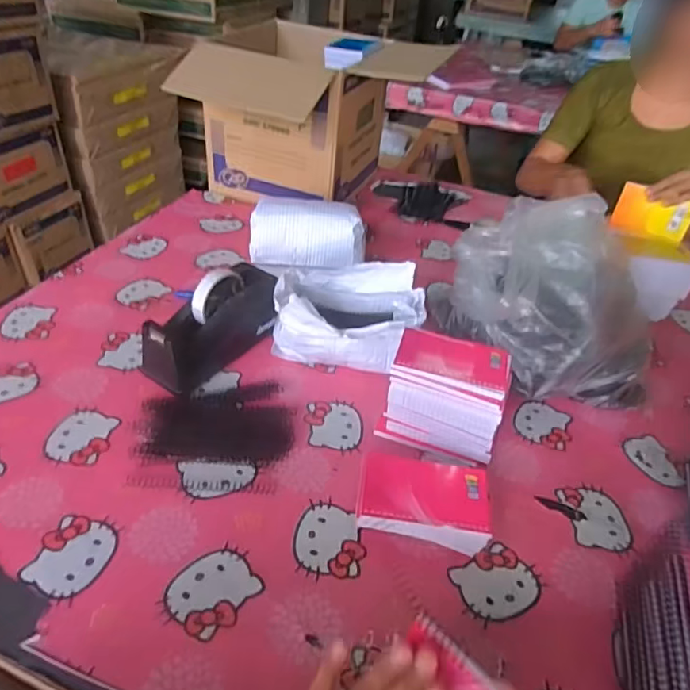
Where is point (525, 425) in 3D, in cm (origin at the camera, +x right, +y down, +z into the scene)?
(24.2, 10.8, 72.1)

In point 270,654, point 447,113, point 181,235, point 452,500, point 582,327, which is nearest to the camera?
point 270,654

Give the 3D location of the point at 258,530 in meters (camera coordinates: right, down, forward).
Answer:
(-0.091, 0.197, 0.568)

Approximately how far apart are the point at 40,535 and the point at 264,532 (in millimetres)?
224

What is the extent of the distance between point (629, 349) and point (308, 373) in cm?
44.6

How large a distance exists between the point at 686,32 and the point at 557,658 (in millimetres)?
1275

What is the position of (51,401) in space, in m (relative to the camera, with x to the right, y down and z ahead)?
(-0.375, 0.073, 0.687)

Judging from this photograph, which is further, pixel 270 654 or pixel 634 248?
pixel 634 248

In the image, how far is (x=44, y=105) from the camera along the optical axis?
6.665 ft

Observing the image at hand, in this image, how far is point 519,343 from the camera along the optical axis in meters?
0.697

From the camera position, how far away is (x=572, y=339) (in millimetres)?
669

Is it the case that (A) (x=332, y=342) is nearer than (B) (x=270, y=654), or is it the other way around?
(B) (x=270, y=654)

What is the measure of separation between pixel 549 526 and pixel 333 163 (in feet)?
2.517

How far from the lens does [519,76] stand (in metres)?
2.456

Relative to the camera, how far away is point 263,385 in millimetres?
745

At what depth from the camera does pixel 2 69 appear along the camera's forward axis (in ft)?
5.960

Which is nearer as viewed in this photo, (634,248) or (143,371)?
(143,371)

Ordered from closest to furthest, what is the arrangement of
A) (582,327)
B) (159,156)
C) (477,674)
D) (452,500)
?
(477,674), (452,500), (582,327), (159,156)

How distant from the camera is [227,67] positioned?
1032mm

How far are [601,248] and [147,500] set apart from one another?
65.3 cm

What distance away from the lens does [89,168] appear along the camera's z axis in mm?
2338

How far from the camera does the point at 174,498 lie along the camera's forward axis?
0.590 meters

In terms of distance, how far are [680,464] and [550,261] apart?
309 millimetres
